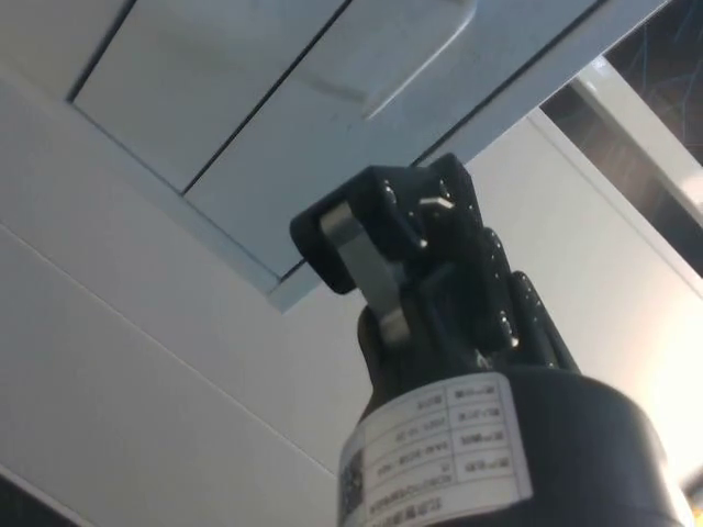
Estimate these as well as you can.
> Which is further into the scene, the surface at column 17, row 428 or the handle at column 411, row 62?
surface at column 17, row 428
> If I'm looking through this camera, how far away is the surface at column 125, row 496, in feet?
4.4
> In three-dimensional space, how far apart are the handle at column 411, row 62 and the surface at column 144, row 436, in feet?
3.7
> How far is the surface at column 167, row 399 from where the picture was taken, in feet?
4.2
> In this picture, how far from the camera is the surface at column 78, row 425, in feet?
4.2
